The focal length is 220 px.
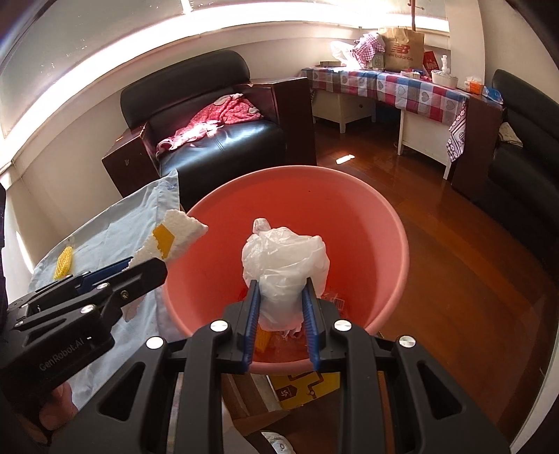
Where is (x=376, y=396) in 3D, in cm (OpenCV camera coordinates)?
(2.8, 4.8, 4.3)

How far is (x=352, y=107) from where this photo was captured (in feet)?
4.76

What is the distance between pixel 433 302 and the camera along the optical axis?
1.847 feet

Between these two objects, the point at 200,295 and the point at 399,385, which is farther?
the point at 200,295

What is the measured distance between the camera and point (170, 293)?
0.16 metres

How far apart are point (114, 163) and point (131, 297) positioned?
777mm

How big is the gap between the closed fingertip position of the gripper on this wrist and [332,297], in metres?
0.24

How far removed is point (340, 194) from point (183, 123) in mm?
1135

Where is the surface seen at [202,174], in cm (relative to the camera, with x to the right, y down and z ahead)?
(-30.8, -22.0, 79.4)

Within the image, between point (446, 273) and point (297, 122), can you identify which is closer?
point (446, 273)

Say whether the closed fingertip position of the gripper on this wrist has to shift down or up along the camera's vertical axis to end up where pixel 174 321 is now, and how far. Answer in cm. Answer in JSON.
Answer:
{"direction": "down", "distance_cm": 3.3}

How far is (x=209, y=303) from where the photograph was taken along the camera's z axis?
0.22m

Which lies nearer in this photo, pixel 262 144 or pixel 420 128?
pixel 262 144

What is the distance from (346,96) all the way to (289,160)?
911 mm

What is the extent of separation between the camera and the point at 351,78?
1.11 m

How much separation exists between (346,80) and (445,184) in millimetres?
934

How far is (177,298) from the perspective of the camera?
6.56 inches

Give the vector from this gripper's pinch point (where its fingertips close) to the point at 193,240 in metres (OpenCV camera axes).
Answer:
(-0.062, -0.029, 0.013)

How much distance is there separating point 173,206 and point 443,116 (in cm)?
123.8

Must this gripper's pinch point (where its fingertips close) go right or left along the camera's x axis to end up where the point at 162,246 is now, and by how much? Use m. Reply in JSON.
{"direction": "left", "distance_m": 0.083}

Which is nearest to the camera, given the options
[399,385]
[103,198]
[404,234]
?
[399,385]

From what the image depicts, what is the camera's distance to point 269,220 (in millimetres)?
291

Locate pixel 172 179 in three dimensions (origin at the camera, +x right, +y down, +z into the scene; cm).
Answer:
(-21.5, -10.2, 38.3)

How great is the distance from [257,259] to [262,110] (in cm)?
101.5

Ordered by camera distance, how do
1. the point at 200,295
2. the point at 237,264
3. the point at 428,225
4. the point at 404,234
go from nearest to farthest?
the point at 404,234 → the point at 200,295 → the point at 237,264 → the point at 428,225

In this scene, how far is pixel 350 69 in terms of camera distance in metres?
1.15

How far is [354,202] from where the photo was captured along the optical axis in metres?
0.23
